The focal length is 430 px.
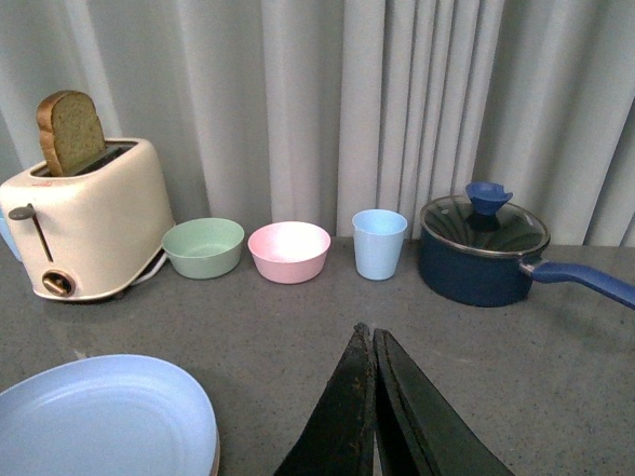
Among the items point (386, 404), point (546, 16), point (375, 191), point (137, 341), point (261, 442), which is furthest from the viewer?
point (375, 191)

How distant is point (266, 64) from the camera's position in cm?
58.1

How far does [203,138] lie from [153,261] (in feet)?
0.635

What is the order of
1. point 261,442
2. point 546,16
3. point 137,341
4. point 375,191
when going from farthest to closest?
point 375,191
point 546,16
point 137,341
point 261,442

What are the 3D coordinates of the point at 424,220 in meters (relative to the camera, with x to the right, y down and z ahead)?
(0.145, -0.023, 0.577)

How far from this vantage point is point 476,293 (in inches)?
21.11

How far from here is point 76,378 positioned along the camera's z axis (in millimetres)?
410

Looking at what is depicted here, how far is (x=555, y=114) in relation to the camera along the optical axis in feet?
1.948

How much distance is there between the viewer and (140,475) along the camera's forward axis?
0.341 m

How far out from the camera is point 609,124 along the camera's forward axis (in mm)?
572

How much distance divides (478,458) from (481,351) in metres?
0.458

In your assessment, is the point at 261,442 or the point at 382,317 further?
the point at 382,317

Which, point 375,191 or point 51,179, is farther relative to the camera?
point 375,191

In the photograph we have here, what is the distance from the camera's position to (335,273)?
611 millimetres

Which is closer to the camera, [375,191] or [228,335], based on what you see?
[228,335]

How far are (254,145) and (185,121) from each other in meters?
0.109

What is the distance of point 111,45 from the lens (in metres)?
0.590

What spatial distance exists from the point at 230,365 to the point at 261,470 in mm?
127

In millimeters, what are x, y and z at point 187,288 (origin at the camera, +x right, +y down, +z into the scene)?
(-175, 68, 581)

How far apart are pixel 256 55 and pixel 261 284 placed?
319mm

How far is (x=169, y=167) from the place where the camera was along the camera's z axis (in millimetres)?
702

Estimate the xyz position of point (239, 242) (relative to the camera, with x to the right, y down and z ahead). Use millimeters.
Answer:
(-110, 6, 611)

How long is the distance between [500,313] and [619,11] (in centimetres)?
40.2
